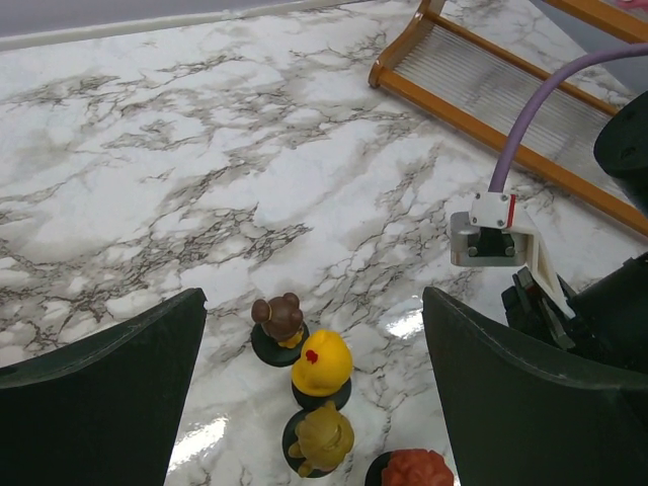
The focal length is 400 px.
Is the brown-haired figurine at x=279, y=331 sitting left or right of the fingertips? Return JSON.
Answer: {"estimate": "left"}
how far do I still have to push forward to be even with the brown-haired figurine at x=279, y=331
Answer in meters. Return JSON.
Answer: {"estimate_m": 0.052}
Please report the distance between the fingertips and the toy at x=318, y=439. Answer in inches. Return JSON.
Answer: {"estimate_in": 5.4}
